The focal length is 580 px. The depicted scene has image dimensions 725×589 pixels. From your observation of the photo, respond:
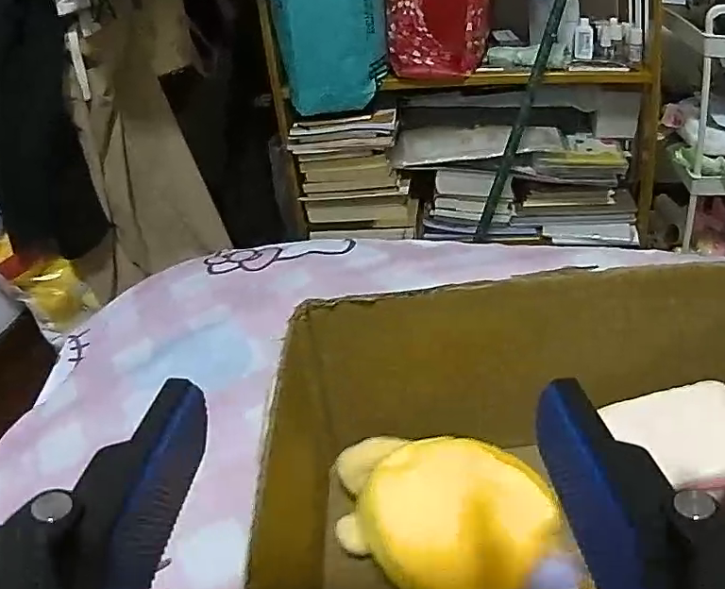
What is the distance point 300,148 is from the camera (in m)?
1.02

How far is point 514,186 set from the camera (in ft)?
3.55

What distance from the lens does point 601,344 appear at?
25.1 centimetres

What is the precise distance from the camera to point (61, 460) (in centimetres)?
34.0

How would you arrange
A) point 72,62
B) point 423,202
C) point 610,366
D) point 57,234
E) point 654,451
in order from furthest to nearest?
point 423,202 > point 57,234 > point 72,62 > point 610,366 > point 654,451

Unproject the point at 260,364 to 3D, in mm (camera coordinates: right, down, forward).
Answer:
(-70, 48, 392)

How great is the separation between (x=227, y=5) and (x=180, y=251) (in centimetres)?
50.0

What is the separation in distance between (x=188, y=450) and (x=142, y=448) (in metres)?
0.02

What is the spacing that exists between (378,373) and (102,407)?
0.756ft

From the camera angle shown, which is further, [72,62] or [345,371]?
[72,62]

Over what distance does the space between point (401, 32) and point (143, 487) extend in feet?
3.13

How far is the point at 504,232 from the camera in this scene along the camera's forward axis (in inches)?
42.98

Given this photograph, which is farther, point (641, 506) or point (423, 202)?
point (423, 202)

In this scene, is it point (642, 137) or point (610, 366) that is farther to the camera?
point (642, 137)

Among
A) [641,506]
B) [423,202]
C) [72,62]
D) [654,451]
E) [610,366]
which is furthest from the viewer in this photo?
[423,202]

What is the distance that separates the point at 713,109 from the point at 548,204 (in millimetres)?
368

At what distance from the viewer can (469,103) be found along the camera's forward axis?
0.99m

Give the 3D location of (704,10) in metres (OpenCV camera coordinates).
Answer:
(0.523, -0.418, 0.696)

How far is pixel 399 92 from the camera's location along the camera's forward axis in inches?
39.47

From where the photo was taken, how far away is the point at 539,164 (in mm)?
1020

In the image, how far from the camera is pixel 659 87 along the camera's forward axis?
867 mm

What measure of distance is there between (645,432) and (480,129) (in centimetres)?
87.4

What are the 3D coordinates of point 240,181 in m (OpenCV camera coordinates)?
(-0.245, -0.223, 1.132)
